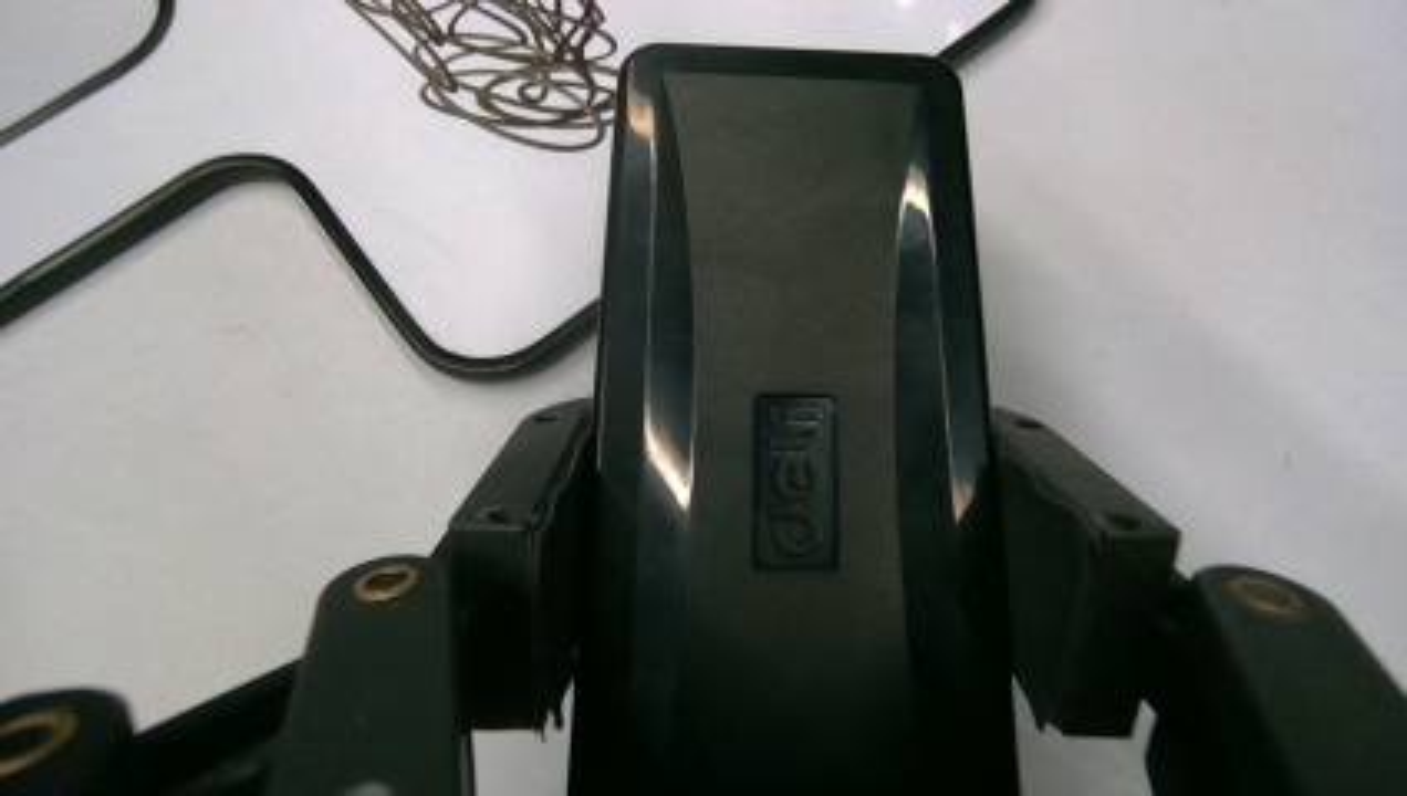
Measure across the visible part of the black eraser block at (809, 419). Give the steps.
Physical size ≈ 4.2 cm
Opposite edges: (598, 419), (987, 419)
Apparent size = 987 - 598 = 389 px
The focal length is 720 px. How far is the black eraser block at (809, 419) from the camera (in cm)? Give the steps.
Depth = focal length × physical size / apparent size = 720 × 4.2 / 389 = 7.8 cm
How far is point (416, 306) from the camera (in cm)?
13.9
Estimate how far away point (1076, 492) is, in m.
0.068
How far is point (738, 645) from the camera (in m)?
0.072
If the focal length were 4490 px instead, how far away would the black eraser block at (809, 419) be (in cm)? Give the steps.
Depth = focal length × physical size / apparent size = 4490 × 4.2 / 389 = 48.5 cm
